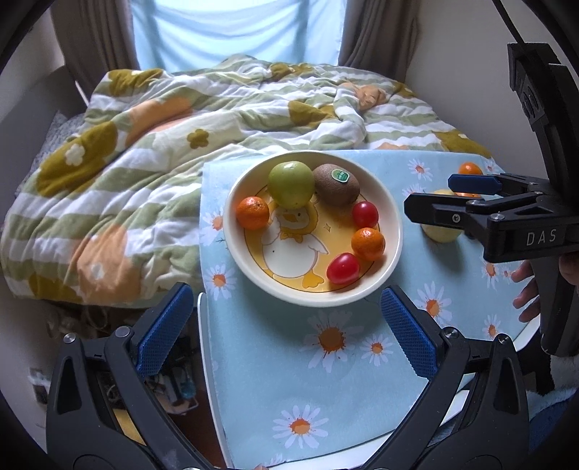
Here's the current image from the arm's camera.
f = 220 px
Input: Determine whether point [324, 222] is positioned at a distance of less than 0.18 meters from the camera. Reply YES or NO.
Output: NO.
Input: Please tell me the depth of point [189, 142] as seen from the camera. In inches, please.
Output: About 22.6 inches.
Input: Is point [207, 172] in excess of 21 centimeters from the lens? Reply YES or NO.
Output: YES.
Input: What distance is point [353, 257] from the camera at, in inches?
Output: About 8.5 inches.
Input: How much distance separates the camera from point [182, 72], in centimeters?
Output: About 93.8 centimeters.
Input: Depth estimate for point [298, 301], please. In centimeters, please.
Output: About 18.4 centimeters.
